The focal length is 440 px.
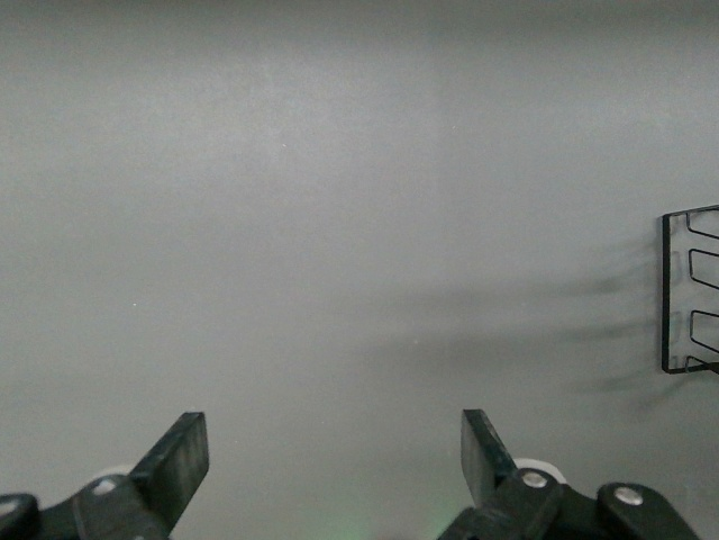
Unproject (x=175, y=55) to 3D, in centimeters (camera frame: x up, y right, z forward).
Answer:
(27.7, -23.6, 54.5)

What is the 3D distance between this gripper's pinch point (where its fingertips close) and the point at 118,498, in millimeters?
79

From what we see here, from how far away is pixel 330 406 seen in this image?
2.085 ft

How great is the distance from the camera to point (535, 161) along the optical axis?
0.564 metres

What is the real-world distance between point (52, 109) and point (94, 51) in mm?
95

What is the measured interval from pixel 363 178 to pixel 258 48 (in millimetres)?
206

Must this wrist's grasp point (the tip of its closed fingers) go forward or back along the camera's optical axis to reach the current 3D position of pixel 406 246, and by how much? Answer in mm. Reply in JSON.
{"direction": "forward", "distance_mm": 424}

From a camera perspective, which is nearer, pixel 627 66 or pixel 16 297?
pixel 627 66

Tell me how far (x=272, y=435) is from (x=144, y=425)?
0.193 m

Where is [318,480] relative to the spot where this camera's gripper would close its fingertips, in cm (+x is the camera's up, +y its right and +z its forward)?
(-25.1, -5.7, 49.6)

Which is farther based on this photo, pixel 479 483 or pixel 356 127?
pixel 356 127

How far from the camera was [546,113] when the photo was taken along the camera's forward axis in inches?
21.75

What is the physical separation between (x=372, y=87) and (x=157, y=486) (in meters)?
0.528

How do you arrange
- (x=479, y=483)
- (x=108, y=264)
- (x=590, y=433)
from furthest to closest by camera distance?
1. (x=590, y=433)
2. (x=108, y=264)
3. (x=479, y=483)

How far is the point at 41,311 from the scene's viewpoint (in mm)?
614

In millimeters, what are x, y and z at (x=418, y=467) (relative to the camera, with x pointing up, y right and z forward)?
(-289, 83, 652)

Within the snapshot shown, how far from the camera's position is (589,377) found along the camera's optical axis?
2.037 ft

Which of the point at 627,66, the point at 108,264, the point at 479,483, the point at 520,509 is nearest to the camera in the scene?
the point at 520,509

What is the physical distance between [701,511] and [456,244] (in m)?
0.563

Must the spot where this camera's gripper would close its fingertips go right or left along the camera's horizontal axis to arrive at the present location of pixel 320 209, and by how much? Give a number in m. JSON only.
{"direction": "left", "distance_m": 0.046}

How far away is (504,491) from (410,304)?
50.3 centimetres

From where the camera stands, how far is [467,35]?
536mm

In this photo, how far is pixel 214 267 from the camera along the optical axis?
1.961 ft

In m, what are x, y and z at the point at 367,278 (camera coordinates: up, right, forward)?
(-0.005, 0.007, 0.597)

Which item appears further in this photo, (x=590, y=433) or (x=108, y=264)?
(x=590, y=433)

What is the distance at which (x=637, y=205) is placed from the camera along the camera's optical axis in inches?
22.58

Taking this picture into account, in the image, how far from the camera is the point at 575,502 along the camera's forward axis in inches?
4.07
